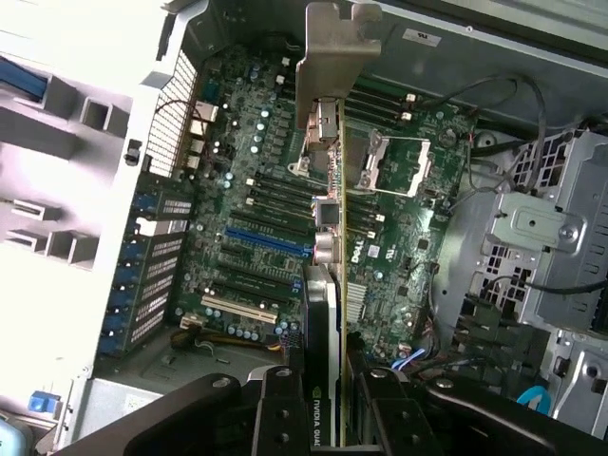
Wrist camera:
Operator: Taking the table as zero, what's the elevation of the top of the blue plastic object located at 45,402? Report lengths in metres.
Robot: 0.161
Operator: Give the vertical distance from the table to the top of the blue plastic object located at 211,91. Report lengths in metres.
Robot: 0.030
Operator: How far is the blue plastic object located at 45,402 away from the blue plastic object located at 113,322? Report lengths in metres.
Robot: 0.075
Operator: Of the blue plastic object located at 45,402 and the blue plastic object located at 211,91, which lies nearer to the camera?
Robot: blue plastic object located at 45,402
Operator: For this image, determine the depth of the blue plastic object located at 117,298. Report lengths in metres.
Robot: 0.306
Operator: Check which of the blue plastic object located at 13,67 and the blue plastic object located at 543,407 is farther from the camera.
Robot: blue plastic object located at 13,67
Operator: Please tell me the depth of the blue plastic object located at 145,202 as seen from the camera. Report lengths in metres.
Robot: 0.307
